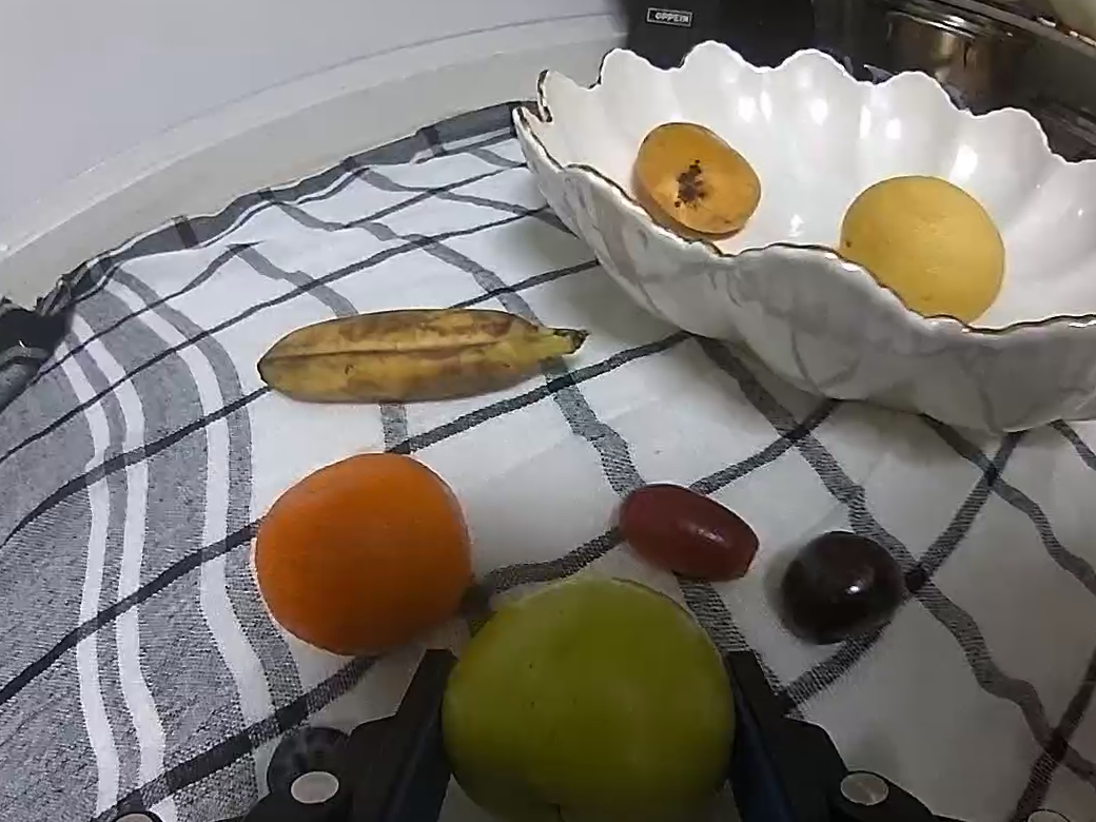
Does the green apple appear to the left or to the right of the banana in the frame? Right
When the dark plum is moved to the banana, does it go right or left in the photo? Left
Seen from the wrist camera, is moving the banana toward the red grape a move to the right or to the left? Right
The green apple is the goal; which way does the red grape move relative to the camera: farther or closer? Closer
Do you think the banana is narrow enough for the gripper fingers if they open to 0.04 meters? Yes
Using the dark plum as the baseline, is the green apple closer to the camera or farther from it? Closer
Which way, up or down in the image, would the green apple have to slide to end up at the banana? Up
